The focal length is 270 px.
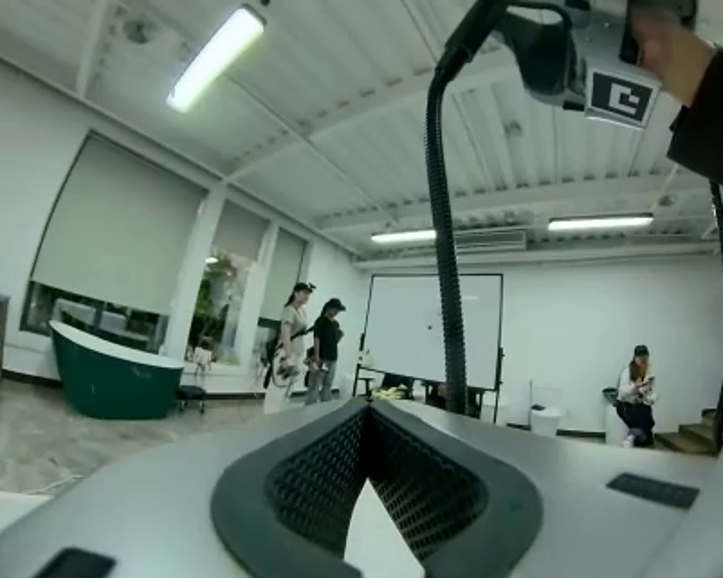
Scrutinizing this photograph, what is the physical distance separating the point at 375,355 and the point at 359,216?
2139 mm

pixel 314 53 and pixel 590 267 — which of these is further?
pixel 590 267

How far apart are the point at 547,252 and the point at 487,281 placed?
77.18 inches

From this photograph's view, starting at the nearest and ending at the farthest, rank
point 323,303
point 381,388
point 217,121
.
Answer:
point 217,121 → point 381,388 → point 323,303

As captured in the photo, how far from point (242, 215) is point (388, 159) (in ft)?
6.801

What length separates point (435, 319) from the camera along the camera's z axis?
2150 mm

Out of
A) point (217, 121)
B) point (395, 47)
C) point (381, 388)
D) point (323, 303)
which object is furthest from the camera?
point (323, 303)

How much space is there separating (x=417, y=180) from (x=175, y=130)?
106.16 inches

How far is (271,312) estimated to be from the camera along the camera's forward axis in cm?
386.6

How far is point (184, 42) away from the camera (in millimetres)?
1270

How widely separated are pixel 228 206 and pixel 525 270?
4.237 meters

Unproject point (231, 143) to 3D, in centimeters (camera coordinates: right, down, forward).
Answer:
(-140.0, -154.6, 250.6)

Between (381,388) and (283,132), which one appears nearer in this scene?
(283,132)

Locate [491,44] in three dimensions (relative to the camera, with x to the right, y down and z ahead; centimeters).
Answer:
(79.7, -148.1, 118.2)

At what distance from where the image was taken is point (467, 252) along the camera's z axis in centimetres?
377.5

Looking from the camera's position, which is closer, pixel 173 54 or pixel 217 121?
pixel 173 54

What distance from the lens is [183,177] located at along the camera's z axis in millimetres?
2677

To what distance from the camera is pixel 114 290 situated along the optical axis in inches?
87.90

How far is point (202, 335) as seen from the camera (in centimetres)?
305.8

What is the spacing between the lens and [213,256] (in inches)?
121.96

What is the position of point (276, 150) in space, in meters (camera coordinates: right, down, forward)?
(-0.818, -1.322, 2.342)

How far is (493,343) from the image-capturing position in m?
1.871

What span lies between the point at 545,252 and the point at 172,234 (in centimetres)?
463.9
